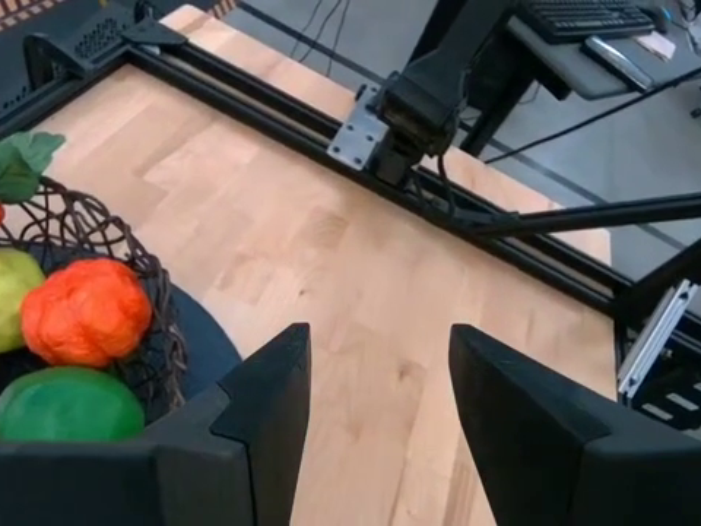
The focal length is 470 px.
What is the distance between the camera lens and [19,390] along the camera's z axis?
26.7 cm

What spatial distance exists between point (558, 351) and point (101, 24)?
68.9cm

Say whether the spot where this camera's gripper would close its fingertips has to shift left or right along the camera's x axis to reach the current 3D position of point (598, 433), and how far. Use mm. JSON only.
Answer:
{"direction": "right", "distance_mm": 25}

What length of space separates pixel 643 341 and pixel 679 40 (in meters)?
1.065

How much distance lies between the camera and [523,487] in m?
0.073

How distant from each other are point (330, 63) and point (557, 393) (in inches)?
94.52

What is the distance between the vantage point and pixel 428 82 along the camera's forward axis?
0.512 metres

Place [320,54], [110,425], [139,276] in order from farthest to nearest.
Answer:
[320,54]
[139,276]
[110,425]

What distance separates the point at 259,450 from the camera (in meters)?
0.064

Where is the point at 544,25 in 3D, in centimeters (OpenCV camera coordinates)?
(37.4, -45.9, 92.4)

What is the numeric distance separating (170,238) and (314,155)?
0.729 feet

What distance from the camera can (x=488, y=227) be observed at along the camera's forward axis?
0.603 metres

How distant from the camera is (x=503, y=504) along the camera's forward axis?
0.263ft

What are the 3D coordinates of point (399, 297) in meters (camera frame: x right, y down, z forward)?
(0.054, 0.038, 0.533)

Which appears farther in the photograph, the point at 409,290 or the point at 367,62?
the point at 367,62

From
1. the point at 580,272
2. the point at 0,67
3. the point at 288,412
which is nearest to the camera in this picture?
the point at 288,412

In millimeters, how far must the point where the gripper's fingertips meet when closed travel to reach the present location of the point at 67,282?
269

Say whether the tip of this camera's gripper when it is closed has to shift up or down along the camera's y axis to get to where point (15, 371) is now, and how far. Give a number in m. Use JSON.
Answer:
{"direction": "down", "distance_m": 0.061}

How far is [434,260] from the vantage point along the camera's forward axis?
1.917 ft

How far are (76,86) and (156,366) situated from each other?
14.78 inches

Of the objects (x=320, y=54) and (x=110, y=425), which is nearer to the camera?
(x=110, y=425)

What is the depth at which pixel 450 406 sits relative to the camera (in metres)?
0.476

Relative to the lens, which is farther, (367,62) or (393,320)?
(367,62)

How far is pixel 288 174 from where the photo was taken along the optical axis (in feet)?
1.903

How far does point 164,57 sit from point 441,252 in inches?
17.11

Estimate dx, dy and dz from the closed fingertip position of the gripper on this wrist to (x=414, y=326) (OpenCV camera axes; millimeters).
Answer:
(62, 49, 408)

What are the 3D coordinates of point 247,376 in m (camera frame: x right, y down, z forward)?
(-0.017, 0.019, 0.079)
